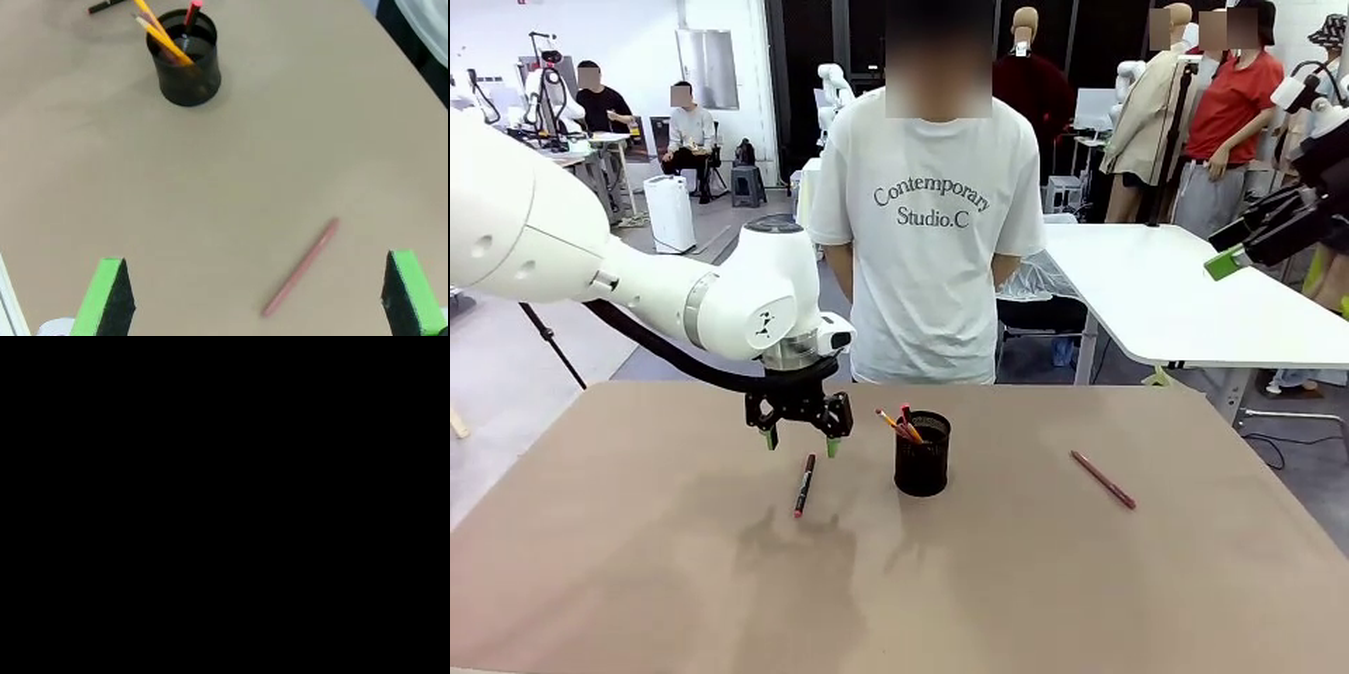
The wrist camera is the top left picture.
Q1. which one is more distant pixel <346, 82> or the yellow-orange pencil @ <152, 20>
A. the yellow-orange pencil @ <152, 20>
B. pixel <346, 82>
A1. B. pixel <346, 82>

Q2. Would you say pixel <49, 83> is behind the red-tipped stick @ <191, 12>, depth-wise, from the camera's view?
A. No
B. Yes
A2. B. Yes

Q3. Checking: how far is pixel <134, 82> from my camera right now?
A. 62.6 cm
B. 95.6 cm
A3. A. 62.6 cm

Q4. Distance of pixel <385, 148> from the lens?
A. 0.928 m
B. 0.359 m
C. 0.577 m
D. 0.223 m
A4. C. 0.577 m

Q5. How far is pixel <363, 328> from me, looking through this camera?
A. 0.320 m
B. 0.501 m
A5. B. 0.501 m

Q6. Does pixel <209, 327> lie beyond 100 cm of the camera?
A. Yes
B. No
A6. B. No

